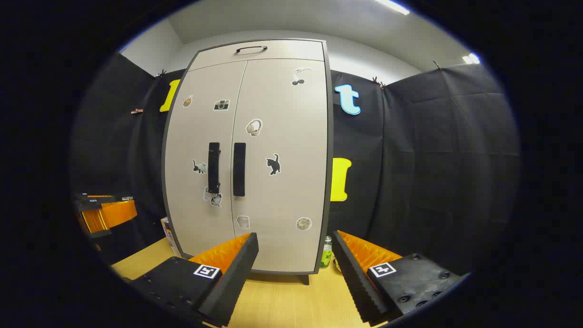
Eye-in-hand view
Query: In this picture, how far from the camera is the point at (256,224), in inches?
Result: 15.4 in
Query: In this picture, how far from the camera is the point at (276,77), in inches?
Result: 15.2 in
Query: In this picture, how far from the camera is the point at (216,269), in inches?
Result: 2.6 in
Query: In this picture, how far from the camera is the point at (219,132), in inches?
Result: 15.3 in
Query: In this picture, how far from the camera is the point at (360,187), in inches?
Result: 38.9 in
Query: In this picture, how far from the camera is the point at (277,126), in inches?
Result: 15.3 in
